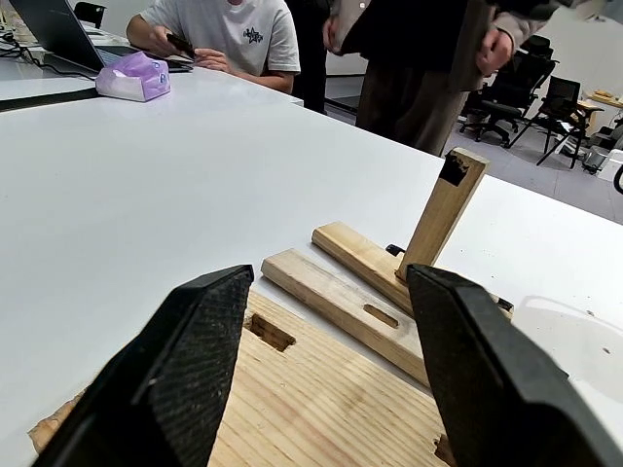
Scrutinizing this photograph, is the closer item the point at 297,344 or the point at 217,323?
the point at 217,323

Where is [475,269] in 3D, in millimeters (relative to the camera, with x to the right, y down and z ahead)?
(172, 20, 326)

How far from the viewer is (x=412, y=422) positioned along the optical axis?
16.3cm

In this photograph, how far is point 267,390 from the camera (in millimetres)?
162

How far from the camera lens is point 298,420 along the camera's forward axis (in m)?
0.152

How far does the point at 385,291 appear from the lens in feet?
0.821

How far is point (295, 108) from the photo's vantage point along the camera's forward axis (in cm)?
78.8

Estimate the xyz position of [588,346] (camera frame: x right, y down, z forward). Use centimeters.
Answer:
(24.4, 8.6, 26.6)

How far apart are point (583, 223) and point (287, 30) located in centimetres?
101.6

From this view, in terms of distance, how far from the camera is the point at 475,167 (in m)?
0.188

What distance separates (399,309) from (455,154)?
12.4 cm

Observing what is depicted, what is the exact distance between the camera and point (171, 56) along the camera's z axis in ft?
3.008

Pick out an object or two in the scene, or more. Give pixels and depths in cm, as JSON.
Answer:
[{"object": "board", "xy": [321, 410], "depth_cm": 15.9}]

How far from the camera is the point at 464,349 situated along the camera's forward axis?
62 millimetres

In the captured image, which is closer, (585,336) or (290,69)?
(585,336)

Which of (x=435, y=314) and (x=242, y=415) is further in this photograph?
(x=242, y=415)

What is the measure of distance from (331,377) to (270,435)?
47 millimetres

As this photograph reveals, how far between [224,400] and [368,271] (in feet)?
0.640
